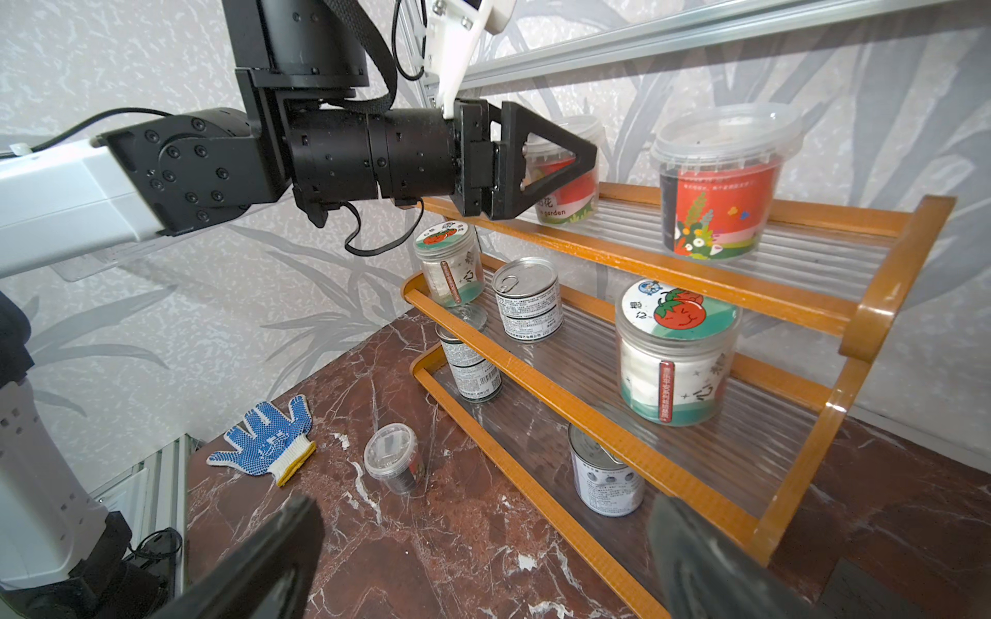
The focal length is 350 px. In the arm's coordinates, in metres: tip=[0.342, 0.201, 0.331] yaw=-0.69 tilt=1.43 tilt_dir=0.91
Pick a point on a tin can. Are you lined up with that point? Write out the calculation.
Tin can: at (476, 375)
Spot straight below the gripper: below the image
Offset right in the image ≈ -0.076 m
Offset up in the image ≈ 0.316 m
Image right, in the arm's axes = (cos(yaw), sin(yaw)) = (cos(-0.69), sin(-0.69)) = (0.771, -0.637)
Image up, in the arm's axes = (-sin(yaw), cos(yaw)) = (0.637, 0.771)
Move = offset right × image right + offset up × image up = -0.076 × (0.771, -0.637) + 0.316 × (0.637, 0.771) = (0.143, 0.292) m
Goal = tip + move = (0.342, 0.201) + (0.143, 0.292) = (0.485, 0.493) m
Distance to move = √(0.143² + 0.292²) = 0.325 m
Lined up (within 0.02 m)? 0.325 ≥ 0.02, so no
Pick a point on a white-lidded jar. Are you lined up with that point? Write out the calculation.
White-lidded jar: at (679, 329)
Spot straight below the gripper: below the image
Offset right in the image ≈ 0.118 m
Offset up in the image ≈ 0.146 m
Image right, in the arm's axes = (cos(yaw), sin(yaw)) = (cos(-0.69), sin(-0.69)) = (0.771, -0.637)
Image up, in the arm's axes = (-sin(yaw), cos(yaw)) = (0.637, 0.771)
Move = offset right × image right + offset up × image up = 0.118 × (0.771, -0.637) + 0.146 × (0.637, 0.771) = (0.184, 0.037) m
Goal = tip + move = (0.342, 0.201) + (0.184, 0.037) = (0.526, 0.238) m
Distance to move = √(0.184² + 0.037²) = 0.188 m
Lined up (within 0.02 m)? 0.188 ≥ 0.02, so no
